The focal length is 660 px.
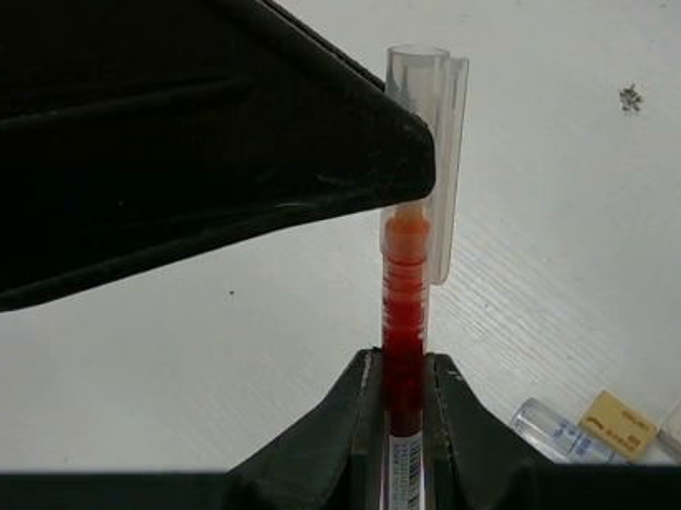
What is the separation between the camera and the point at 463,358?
354mm

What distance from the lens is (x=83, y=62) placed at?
9.1 centimetres

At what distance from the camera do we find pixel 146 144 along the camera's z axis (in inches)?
3.86

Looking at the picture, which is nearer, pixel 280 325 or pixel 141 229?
pixel 141 229

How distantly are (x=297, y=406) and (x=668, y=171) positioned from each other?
260 mm

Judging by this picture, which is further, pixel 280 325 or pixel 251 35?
pixel 280 325

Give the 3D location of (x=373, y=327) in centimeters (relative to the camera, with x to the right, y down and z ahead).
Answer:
(2.0, 4.1, 37.4)

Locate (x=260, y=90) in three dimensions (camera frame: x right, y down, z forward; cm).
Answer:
(-1.2, -2.5, 10.0)

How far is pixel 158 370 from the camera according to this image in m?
0.391

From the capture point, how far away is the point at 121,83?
9.4 cm

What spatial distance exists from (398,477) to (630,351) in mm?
230

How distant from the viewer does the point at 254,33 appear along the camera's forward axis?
0.313 feet

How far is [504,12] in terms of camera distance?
0.461m

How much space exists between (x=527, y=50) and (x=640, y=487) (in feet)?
1.482

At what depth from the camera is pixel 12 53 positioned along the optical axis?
8.9 centimetres

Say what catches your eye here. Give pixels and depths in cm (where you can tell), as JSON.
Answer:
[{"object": "thin red pen", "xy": [405, 378], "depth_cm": 14.1}, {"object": "clear cap", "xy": [421, 83]}]

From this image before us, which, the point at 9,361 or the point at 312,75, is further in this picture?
the point at 9,361

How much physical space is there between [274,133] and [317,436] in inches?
1.82
